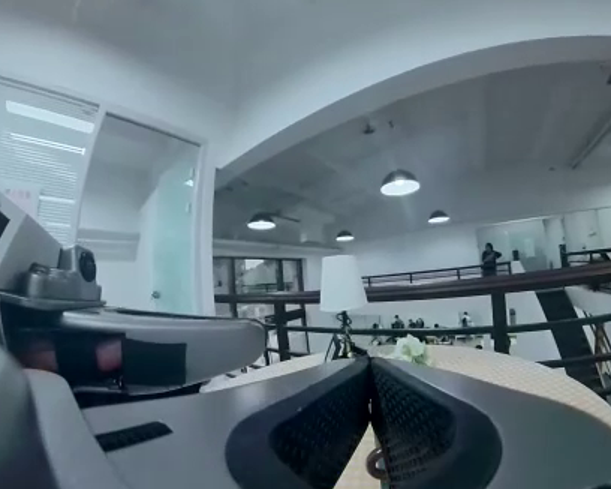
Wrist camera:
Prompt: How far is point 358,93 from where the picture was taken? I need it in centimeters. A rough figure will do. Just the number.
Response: 125

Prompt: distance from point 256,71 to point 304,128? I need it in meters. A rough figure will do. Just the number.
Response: 1.26

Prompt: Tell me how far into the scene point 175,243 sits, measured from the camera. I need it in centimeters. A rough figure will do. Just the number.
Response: 202

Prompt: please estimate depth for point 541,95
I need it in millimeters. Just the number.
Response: 1748

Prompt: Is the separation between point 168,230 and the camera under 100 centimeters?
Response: No.

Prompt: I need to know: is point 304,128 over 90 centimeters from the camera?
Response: Yes.

